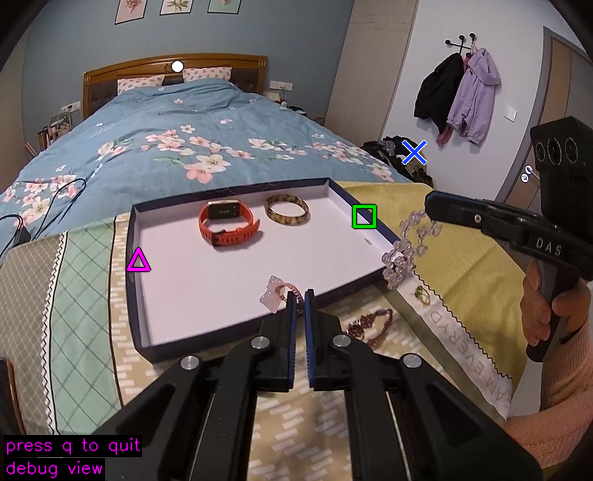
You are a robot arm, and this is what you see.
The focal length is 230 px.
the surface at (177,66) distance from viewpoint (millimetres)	1358
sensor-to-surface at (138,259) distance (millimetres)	199
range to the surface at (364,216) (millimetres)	320
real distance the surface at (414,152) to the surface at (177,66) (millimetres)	2152
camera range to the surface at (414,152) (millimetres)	1527
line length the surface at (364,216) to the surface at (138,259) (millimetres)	297
